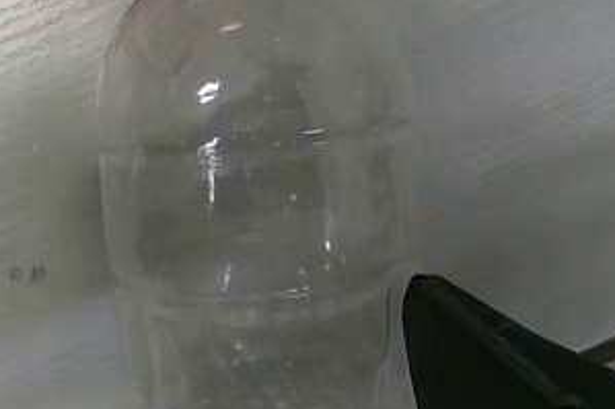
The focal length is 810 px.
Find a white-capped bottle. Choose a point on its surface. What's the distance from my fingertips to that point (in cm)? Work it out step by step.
Where the fingertips would meet: pixel (181, 287), depth ≈ 14.9 cm
White-capped bottle: pixel (258, 112), depth ≈ 18.1 cm
Forward = object depth - fingertip depth = 18.1 - 14.9 = 3.2 cm
Right of the fingertips ≈ 1.6 cm
Down from the fingertips ≈ -3.6 cm
Total distance = √(forward² + right² + down²) = √(3.2² + 1.6² + (-3.6)²) = 5.1 cm
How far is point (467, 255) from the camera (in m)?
0.204
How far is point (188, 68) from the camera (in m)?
0.180
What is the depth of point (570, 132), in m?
0.198
